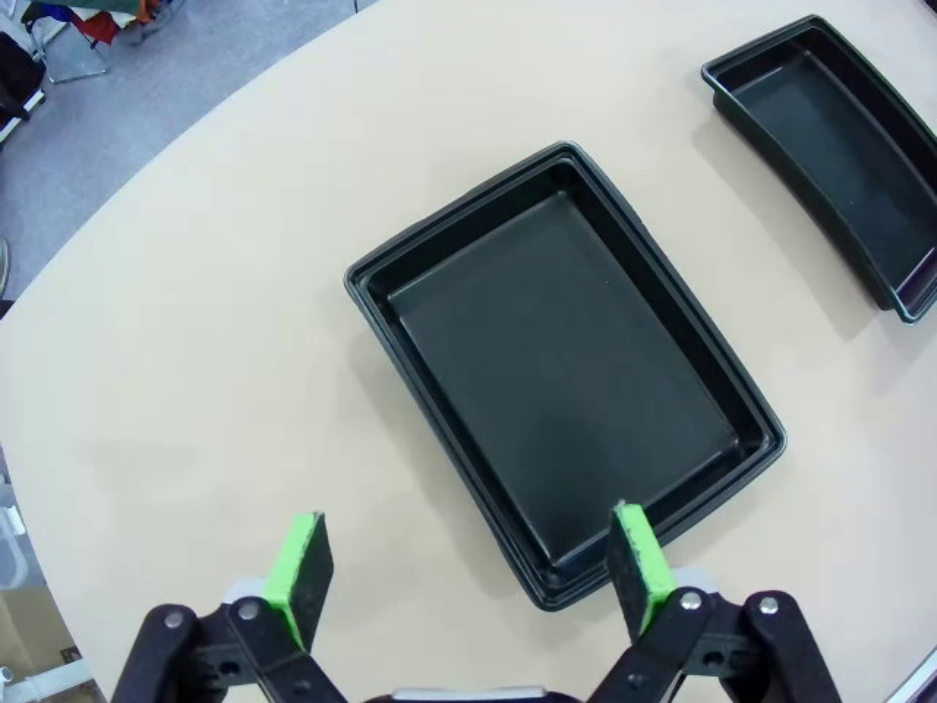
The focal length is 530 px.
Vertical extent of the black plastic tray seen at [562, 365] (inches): 1.2
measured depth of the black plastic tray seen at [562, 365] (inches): 10.3
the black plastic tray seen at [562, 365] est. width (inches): 5.3
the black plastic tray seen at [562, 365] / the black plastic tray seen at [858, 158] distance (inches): 9.7
